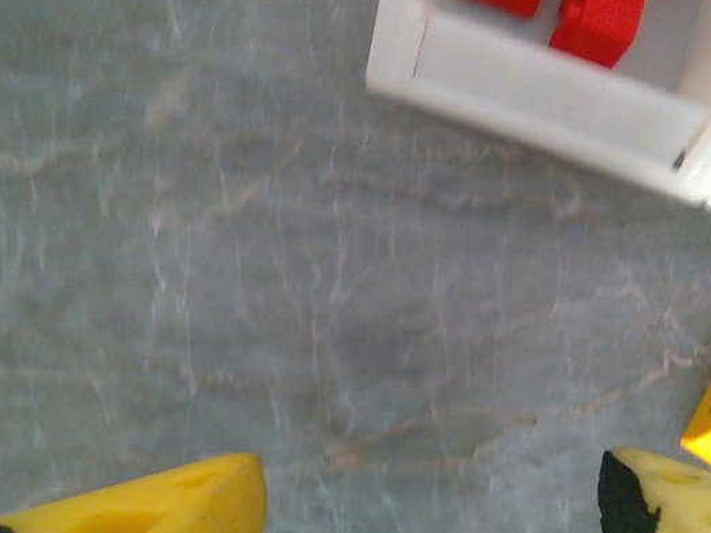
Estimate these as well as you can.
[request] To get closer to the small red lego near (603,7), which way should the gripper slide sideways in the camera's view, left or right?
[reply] right
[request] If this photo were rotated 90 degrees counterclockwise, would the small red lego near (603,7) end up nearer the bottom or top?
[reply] top
